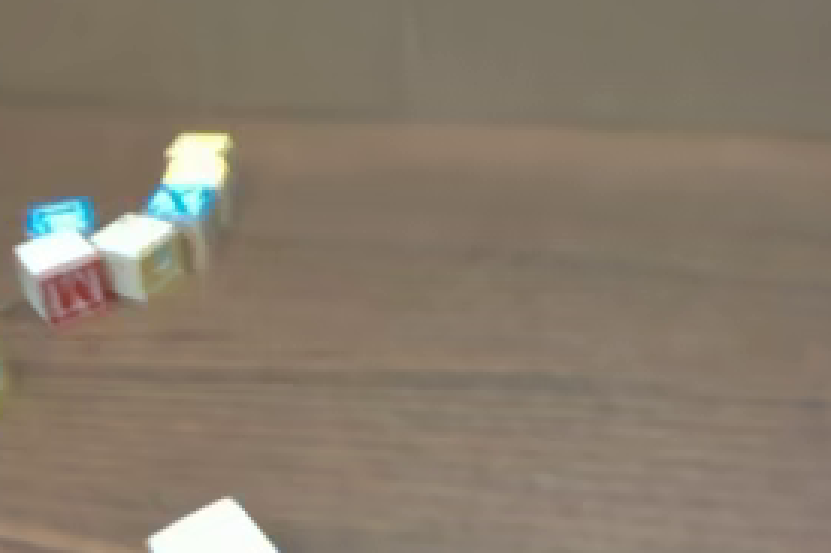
Operator: Which side of the yellow-faced cube seen at (137,243) do I nudge, right or left, so it ends up farther from the middle of the image?
(A) left (B) right
Robot: B
Operator: Sweeping sideways from the photo's centre, which direction gets you to the yellow-faced cube seen at (137,243) before you hit the edge, left or right?
(A) right (B) left
Robot: B
